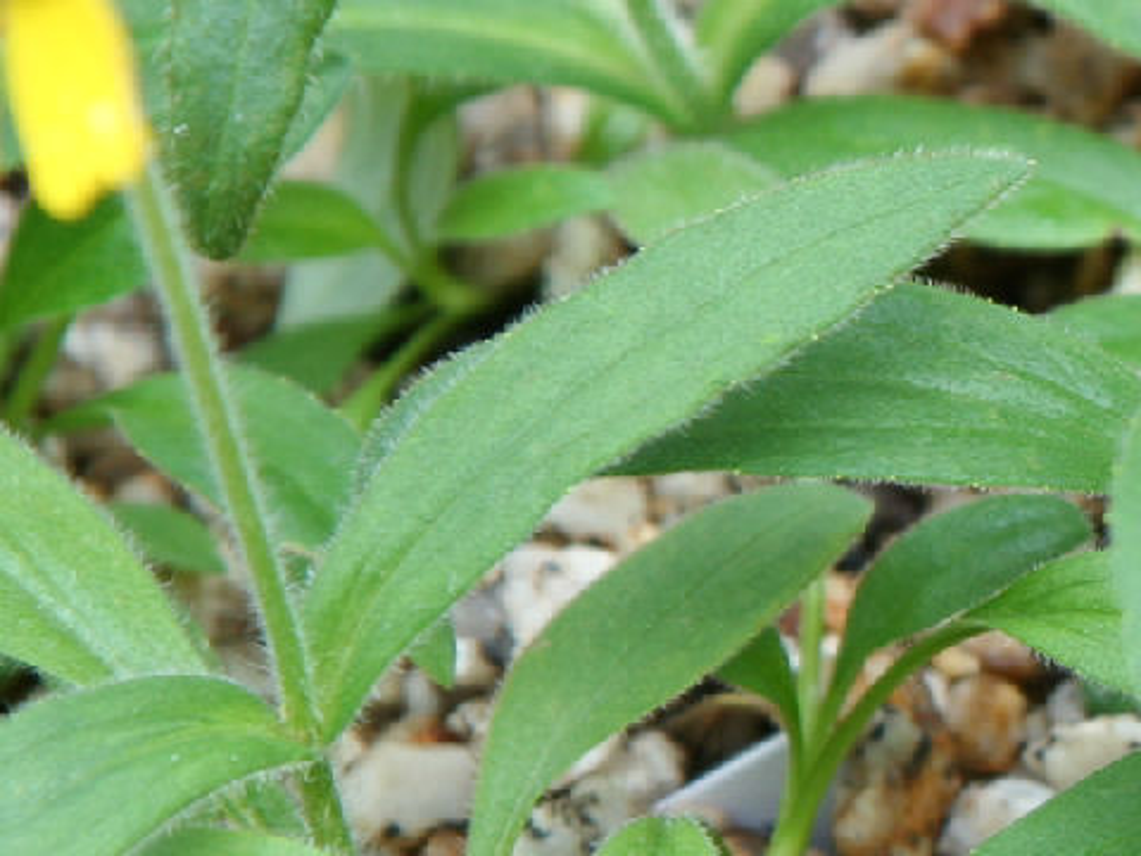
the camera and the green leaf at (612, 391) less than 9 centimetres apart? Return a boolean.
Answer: false
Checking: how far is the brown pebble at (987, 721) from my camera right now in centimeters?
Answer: roughly 24.2 centimetres
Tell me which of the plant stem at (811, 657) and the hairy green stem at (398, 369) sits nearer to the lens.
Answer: the plant stem
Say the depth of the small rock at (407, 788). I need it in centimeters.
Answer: roughly 24.0 centimetres
